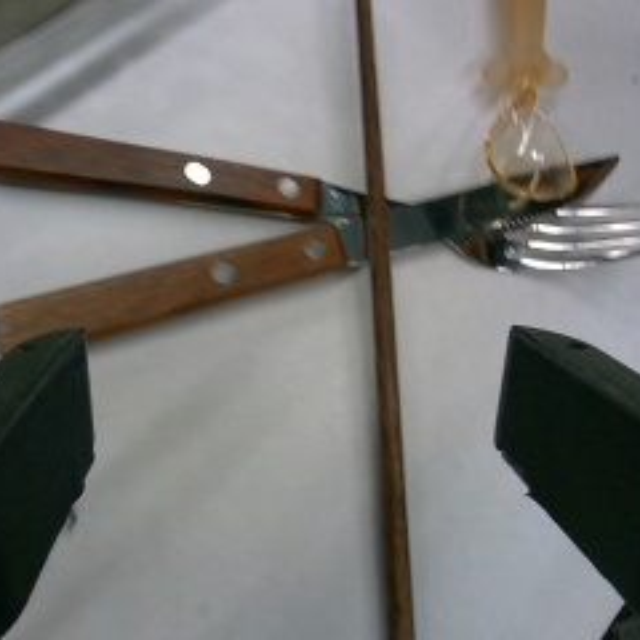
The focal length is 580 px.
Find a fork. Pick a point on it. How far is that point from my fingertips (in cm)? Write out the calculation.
Where the fingertips would meet: pixel (299, 358), depth ≈ 11.4 cm
Fork: pixel (569, 238), depth ≈ 19.3 cm
Ahead = object depth - fingertip depth = 19.3 - 11.4 = 7.9 cm
Right of the fingertips ≈ 9.7 cm
Down from the fingertips ≈ -3.5 cm
Straight-line distance = √(ahead² + right² + down²) = √(7.9² + 9.7² + (-3.5)²) = 13.0 cm
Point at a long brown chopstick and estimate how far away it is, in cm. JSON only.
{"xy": [393, 489], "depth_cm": 16.2}
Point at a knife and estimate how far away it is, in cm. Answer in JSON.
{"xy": [28, 156], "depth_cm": 15.8}
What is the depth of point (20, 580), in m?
0.073
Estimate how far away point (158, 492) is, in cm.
15.4
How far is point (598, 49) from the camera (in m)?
0.219
